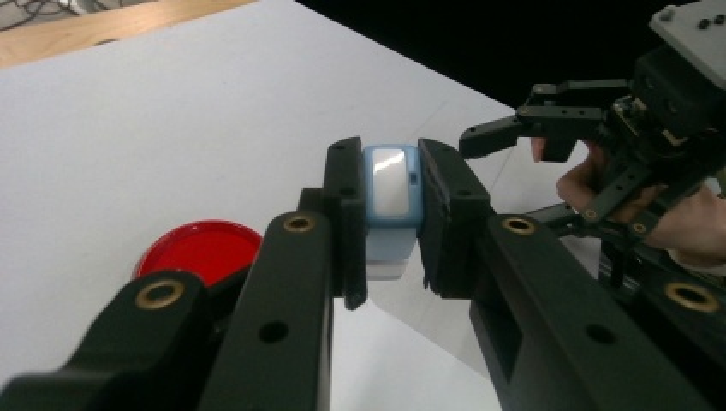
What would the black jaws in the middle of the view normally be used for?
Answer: They are normally used for gripping and holding objects.
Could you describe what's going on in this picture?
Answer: A black gripper is holding a small light blue and white object above a white surface, with a round red item lying to the left. On the right, a person's hand is visible behind another black gripper. Some cables and a wooden edge show in the top left corner.
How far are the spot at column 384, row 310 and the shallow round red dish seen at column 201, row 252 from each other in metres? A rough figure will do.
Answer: It comes to 0.12 meters.
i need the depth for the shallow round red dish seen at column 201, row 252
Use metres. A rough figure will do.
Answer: Somewhere near 0.22 meters.
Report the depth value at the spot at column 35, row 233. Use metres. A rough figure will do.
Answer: Close to 0.22 meters.
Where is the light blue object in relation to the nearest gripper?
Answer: The light blue object is held between the gripper's two black jaws.
